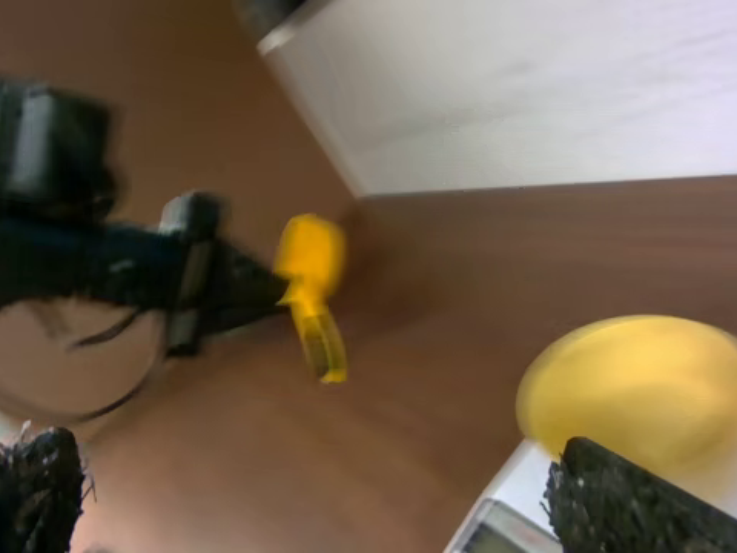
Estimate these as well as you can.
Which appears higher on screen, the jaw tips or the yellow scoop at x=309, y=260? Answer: the yellow scoop at x=309, y=260
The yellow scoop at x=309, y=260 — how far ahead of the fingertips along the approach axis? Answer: ~10 inches
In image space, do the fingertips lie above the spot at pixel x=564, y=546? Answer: yes
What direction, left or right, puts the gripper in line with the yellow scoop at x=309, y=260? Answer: left
